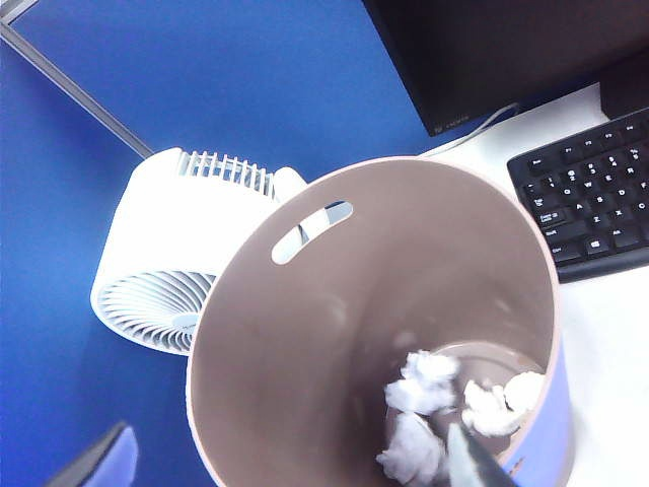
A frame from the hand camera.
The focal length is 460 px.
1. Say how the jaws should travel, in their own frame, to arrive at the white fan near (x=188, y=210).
Left by 12.3 cm; down by 9.3 cm; forward by 30.7 cm
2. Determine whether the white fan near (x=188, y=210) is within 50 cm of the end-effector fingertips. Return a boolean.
True
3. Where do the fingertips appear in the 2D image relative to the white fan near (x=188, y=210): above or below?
Below
